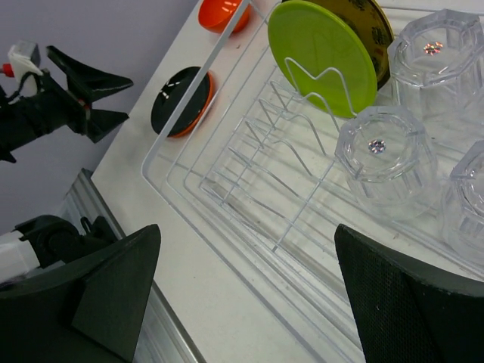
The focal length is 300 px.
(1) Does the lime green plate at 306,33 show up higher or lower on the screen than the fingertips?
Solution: higher
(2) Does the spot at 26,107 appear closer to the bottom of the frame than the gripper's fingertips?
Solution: no
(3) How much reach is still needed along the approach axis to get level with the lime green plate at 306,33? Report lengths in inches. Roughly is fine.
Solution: 9 in
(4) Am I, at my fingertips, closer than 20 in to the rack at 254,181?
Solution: yes
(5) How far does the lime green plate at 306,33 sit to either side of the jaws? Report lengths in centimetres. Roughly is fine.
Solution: right 6 cm
